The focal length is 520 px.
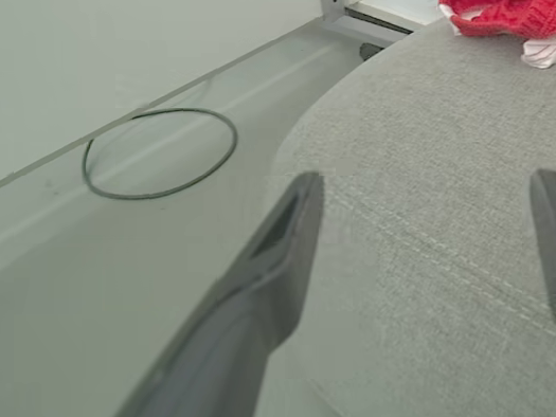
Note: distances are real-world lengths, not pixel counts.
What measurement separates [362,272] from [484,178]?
0.267ft

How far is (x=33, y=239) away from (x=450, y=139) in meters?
0.67

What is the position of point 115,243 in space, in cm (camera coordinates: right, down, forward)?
(-20.5, 4.5, 75.7)

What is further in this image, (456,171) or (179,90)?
(179,90)

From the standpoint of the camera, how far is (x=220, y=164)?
33.45 inches

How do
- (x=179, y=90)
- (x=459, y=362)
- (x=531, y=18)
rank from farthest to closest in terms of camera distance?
1. (x=179, y=90)
2. (x=531, y=18)
3. (x=459, y=362)

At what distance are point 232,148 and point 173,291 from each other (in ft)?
0.94

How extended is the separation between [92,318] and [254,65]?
0.54 meters

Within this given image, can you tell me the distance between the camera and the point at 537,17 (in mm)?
261

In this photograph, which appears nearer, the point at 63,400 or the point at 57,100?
the point at 63,400

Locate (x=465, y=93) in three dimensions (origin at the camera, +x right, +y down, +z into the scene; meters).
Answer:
(0.109, -0.069, 0.289)

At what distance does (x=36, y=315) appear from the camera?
0.69 m

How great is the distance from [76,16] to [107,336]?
408 millimetres

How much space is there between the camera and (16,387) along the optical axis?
61.9 centimetres

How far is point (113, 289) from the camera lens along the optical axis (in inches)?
27.35

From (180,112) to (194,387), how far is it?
90.5cm

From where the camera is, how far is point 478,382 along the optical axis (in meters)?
0.23

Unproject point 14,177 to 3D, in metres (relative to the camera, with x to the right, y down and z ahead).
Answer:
(-0.337, -0.043, 0.778)

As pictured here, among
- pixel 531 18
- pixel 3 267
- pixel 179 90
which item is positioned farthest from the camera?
pixel 179 90

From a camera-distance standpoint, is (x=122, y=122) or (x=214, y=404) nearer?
(x=214, y=404)

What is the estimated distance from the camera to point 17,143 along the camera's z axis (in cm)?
76.2

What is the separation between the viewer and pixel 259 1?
880 millimetres

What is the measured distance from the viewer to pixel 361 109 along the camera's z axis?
1.046 ft
